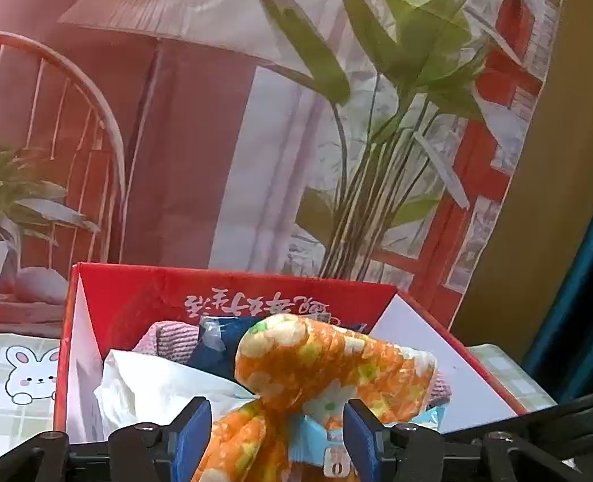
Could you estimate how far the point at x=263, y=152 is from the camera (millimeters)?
468 millimeters
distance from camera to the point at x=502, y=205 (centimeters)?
56 centimeters
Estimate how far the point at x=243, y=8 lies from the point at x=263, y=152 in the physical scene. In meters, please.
0.17 meters
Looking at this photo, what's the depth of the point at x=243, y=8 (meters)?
0.40 meters
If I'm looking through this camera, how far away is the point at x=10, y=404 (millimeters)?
279 millimeters
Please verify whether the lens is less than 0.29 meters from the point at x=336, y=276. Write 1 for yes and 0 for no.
0
